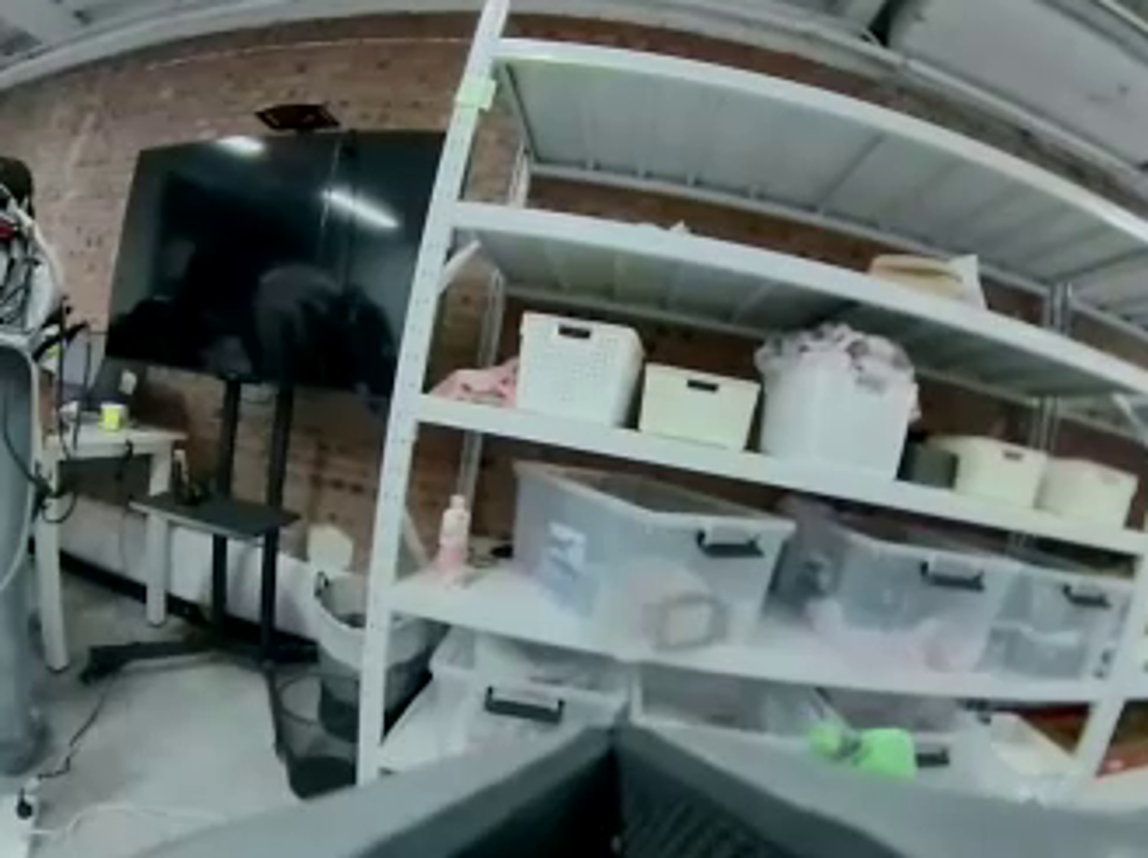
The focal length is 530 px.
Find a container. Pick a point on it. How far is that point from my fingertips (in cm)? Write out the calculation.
Where the fingertips would meet: pixel (631, 720), depth ≈ 11.0 cm
Container: pixel (577, 367), depth ≈ 109.4 cm
Ahead = object depth - fingertip depth = 109.4 - 11.0 = 98.4 cm
Right of the fingertips ≈ -4.6 cm
Down from the fingertips ≈ -28.4 cm
Total distance = √(ahead² + right² + down²) = √(98.4² + (-4.6)² + (-28.4)²) = 102.5 cm
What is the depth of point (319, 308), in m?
1.230
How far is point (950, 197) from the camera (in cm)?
118.1
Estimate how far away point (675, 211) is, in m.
1.569
